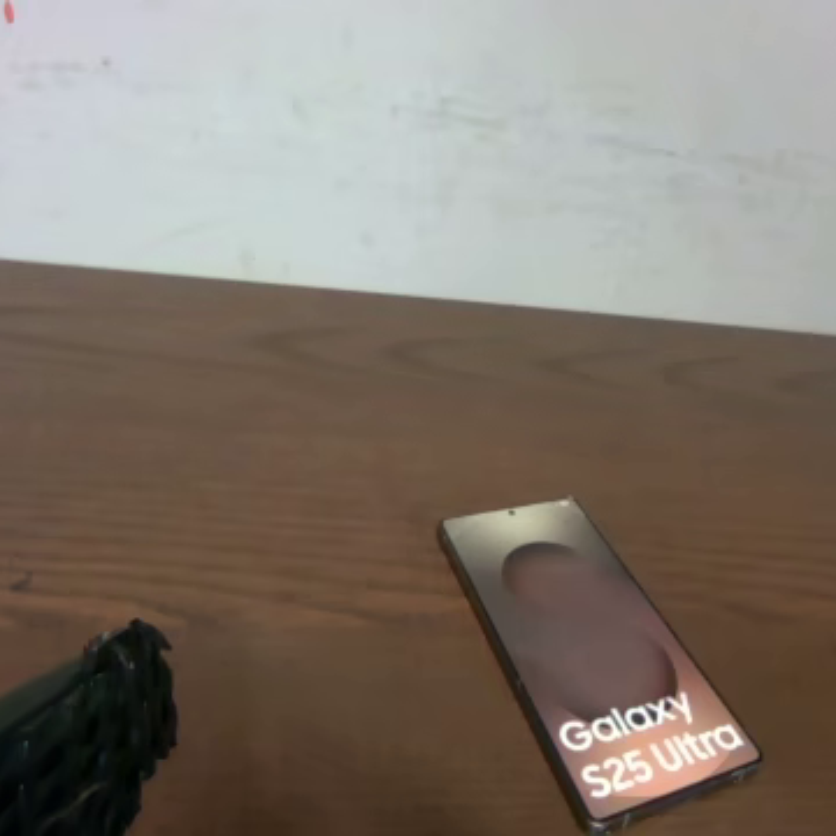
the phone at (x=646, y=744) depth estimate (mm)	277
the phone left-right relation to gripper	right
